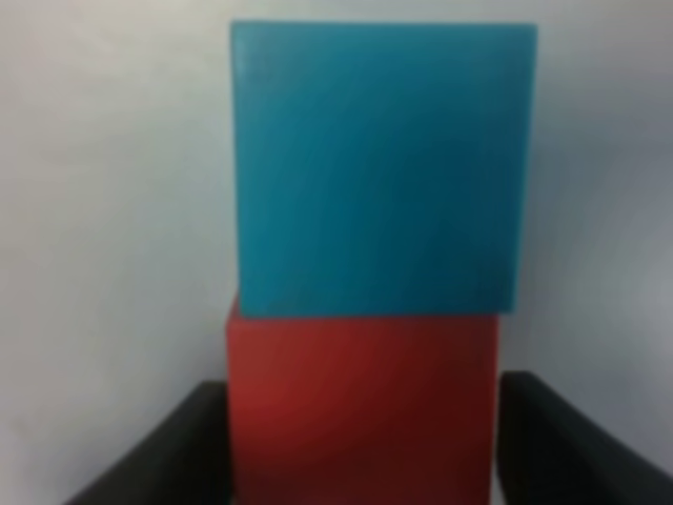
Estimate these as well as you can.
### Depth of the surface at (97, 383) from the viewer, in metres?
about 0.134 metres

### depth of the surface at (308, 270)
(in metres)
about 0.094 metres

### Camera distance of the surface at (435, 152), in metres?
about 0.094 metres

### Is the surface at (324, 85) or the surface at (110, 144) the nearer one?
the surface at (324, 85)

